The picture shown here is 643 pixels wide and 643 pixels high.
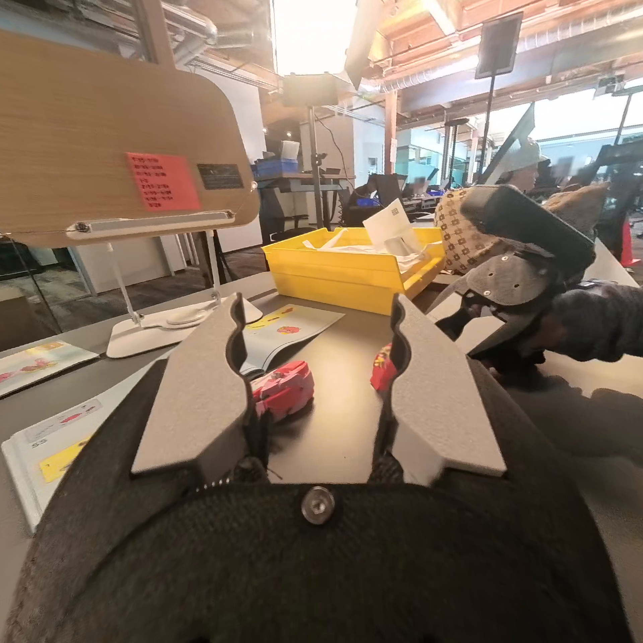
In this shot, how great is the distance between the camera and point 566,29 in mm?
3678

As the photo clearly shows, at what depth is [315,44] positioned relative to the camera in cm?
71.4

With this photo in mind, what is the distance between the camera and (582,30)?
3.63 meters

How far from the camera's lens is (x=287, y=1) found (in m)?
0.60

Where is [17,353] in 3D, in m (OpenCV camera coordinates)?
(-0.440, 0.046, 0.391)

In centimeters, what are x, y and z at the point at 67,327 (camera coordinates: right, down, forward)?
(-222.9, 4.8, 236.7)

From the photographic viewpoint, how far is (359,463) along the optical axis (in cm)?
19.6

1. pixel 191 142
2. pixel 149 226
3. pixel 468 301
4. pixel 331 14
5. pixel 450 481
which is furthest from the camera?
pixel 331 14

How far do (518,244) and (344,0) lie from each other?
2.598 ft

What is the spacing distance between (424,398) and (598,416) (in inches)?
9.95

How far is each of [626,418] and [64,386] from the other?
0.55m

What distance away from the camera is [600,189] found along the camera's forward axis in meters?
0.44

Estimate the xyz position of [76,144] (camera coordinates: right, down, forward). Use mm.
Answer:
(-305, -220, 336)

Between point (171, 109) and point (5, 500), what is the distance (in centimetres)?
49.4

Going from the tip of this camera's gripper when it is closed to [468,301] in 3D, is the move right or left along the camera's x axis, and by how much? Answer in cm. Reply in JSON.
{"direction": "right", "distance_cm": 14.6}

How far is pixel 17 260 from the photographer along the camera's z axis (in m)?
4.45

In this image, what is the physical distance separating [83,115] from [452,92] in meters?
6.58

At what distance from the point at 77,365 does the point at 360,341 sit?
1.229ft

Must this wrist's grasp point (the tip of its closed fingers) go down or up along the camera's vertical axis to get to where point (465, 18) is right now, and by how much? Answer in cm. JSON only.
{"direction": "up", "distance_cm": 478.9}

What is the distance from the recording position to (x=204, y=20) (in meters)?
2.62

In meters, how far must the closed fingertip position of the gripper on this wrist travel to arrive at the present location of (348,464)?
0.13

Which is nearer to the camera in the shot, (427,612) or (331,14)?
(427,612)

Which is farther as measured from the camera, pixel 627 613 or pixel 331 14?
pixel 331 14

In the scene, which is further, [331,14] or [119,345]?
[331,14]

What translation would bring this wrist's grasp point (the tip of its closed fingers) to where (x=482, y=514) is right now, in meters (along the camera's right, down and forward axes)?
(0.031, 0.053, -0.100)

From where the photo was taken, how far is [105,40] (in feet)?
9.49

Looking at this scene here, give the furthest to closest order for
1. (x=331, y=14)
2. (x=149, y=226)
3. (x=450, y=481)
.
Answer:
(x=331, y=14) → (x=149, y=226) → (x=450, y=481)
